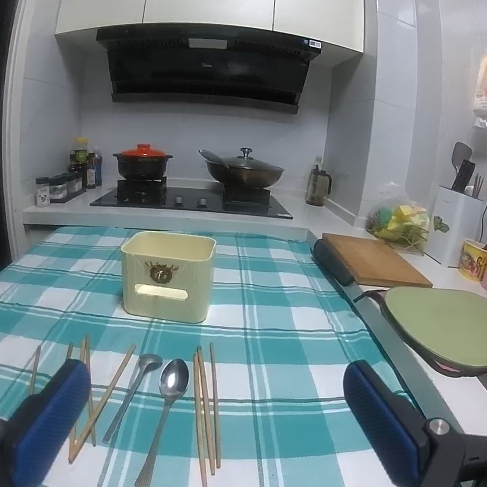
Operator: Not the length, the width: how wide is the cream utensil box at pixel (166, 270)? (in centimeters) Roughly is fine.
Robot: 16
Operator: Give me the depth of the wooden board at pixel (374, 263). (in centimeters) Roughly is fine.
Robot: 69
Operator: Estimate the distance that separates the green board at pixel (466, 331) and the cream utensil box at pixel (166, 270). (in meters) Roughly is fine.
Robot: 0.57
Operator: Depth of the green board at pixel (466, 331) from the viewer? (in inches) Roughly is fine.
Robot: 17
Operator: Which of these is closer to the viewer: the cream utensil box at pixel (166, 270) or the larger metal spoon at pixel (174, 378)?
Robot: larger metal spoon
